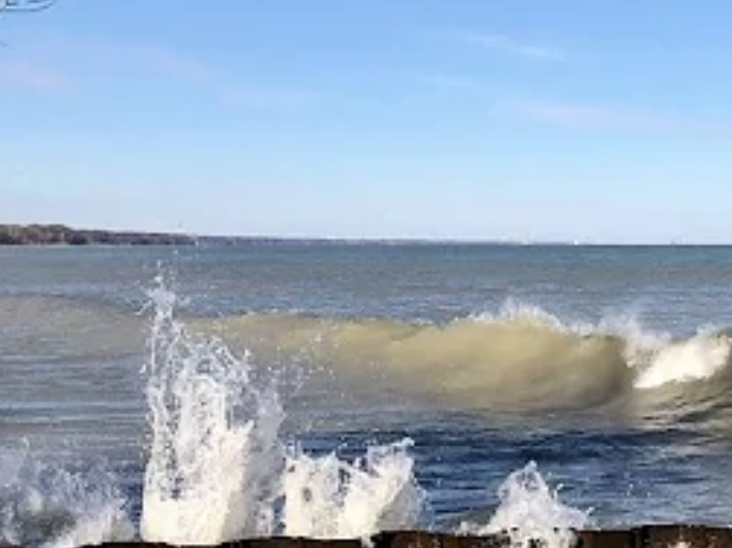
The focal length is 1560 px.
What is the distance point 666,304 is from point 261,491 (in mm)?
48804

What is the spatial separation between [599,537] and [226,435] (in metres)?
3.18

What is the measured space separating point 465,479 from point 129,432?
428 cm

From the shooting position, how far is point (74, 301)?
5451cm

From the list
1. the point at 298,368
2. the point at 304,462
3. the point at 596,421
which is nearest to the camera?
the point at 304,462

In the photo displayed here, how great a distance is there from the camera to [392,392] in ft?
83.0

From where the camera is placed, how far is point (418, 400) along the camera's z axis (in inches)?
942

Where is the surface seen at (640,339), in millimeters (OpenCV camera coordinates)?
(5752, 1367, 32810)

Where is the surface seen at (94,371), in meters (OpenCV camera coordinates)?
(-4.67, 1.67, 27.17)

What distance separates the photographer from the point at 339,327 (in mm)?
40268

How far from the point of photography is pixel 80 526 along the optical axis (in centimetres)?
1117

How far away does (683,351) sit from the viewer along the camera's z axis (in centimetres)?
2951

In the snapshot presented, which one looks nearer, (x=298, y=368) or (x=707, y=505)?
(x=707, y=505)

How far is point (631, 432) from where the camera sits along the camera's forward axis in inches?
790

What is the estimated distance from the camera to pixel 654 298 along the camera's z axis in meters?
63.5

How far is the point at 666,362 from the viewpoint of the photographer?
28822 millimetres

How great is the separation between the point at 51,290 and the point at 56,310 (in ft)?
69.0

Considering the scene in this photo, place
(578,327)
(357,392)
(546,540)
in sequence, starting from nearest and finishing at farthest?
(546,540), (357,392), (578,327)

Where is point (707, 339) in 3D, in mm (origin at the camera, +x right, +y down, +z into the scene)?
(6704, 1281, 30709)

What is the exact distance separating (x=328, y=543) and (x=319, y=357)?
2506 cm

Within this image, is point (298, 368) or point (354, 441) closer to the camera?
point (354, 441)

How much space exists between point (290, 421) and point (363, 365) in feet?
34.9
